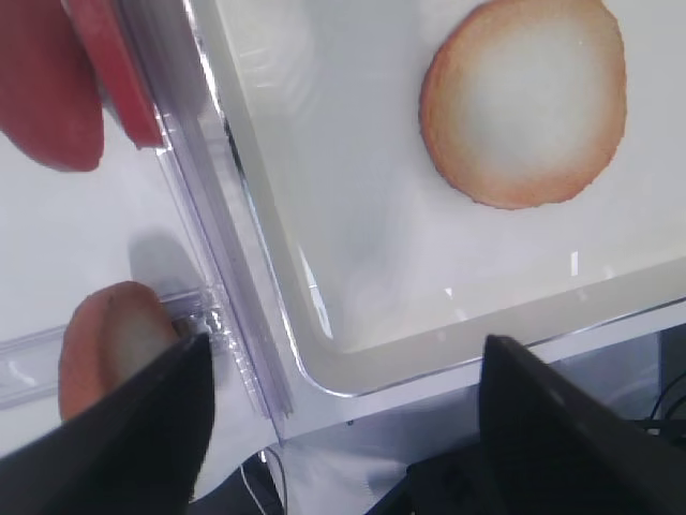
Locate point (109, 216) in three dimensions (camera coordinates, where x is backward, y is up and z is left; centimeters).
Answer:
(-23.8, 0.8, 10.6)

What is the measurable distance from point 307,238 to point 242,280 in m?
0.038

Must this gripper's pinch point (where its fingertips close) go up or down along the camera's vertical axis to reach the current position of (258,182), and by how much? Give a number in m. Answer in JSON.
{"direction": "up", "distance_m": 0.051}

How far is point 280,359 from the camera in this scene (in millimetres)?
277

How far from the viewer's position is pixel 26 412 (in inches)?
10.41

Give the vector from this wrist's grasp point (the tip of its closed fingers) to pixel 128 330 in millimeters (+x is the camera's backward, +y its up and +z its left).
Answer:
(-75, -8, 81)

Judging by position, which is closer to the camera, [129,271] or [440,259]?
[129,271]

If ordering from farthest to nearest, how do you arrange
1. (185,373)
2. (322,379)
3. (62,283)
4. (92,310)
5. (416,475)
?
1. (416,475)
2. (322,379)
3. (62,283)
4. (92,310)
5. (185,373)

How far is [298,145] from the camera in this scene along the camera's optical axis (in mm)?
239

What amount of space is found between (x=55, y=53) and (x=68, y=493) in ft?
0.421

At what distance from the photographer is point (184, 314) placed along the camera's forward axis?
25.7 cm

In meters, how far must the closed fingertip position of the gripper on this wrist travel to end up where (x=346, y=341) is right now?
0.163

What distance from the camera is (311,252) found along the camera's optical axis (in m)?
0.259

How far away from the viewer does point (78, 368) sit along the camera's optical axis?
17.1cm

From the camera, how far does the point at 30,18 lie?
0.469 feet

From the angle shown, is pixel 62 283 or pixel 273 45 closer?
pixel 273 45

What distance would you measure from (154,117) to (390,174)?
121 mm

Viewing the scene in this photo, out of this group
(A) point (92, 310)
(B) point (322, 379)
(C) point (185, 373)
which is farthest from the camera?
(B) point (322, 379)

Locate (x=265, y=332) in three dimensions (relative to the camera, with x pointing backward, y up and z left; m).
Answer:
(-0.268, -0.050, 0.040)

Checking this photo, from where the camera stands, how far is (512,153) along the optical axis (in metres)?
0.244

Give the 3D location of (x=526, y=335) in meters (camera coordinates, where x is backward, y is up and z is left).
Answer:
(-0.281, -0.054, -0.097)

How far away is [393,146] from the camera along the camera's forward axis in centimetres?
24.7

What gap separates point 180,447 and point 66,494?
0.133 ft

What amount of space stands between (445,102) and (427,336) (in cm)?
12.6

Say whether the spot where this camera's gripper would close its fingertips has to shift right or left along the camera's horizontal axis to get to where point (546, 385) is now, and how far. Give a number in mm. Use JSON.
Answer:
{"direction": "right", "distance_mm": 34}

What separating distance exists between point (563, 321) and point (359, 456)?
0.389 meters

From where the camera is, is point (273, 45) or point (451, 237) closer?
point (273, 45)
